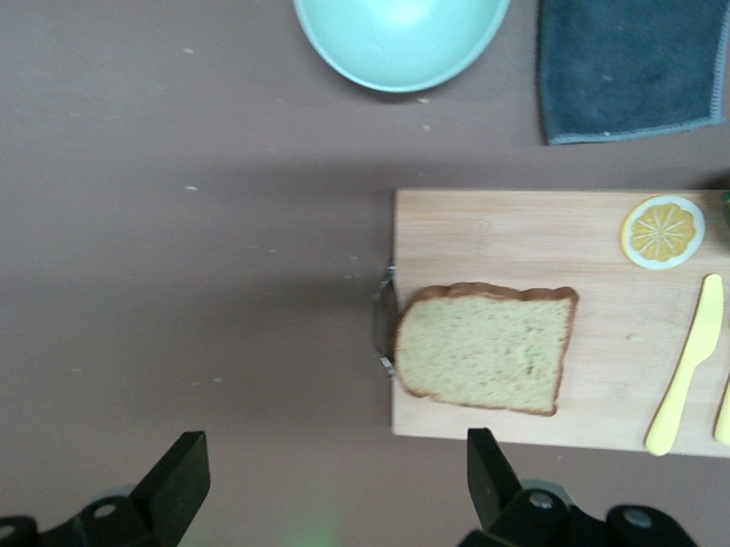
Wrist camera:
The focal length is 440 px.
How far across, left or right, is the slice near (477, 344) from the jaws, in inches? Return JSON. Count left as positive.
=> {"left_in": -4}
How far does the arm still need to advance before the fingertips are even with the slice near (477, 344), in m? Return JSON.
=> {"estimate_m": 0.21}
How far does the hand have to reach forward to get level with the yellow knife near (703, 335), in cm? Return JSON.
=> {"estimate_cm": 20}
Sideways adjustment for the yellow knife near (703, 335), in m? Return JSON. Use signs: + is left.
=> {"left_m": -0.29}
